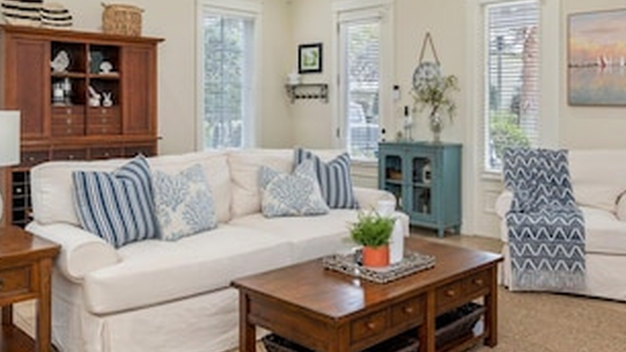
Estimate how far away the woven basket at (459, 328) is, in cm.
307.1
